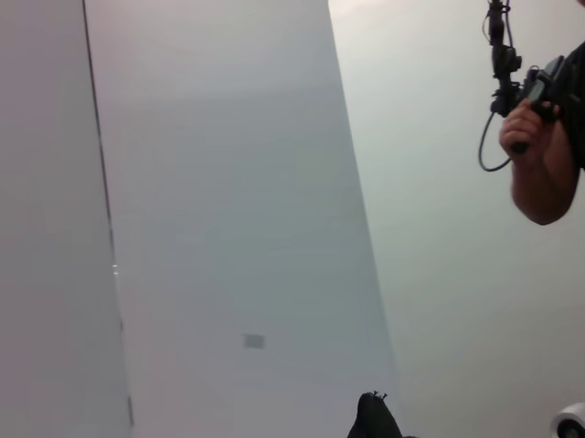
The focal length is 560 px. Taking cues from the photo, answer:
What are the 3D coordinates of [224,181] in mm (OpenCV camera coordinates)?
(-100, -66, 897)

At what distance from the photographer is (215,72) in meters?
0.924

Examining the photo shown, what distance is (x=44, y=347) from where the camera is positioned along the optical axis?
2.240ft

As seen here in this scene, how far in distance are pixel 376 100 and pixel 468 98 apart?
31.1 centimetres

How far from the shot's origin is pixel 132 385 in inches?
33.78

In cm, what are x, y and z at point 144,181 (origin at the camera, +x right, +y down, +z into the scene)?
(-23.0, -6.6, 90.7)

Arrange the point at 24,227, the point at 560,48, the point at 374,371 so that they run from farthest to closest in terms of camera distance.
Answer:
the point at 560,48 > the point at 374,371 > the point at 24,227

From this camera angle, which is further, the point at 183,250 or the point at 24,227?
the point at 183,250

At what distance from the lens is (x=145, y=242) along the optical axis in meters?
0.892

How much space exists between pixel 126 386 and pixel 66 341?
16.5 centimetres

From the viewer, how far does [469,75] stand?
193.2 centimetres

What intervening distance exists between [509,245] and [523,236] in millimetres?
51

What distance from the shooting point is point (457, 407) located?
1825 mm

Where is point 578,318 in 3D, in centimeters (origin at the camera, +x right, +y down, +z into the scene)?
(93.1, 30.9, 179.7)

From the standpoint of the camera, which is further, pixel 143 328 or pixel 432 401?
pixel 432 401

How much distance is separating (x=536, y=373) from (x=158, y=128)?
1.483 meters

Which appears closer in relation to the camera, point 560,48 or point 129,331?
point 129,331

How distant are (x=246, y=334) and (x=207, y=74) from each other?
430 mm

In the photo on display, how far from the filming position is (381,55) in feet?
6.516

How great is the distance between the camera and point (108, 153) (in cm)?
91.6

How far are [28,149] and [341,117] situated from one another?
0.461 m

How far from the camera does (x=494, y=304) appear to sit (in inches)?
72.50

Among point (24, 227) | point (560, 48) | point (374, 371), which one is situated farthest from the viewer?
point (560, 48)
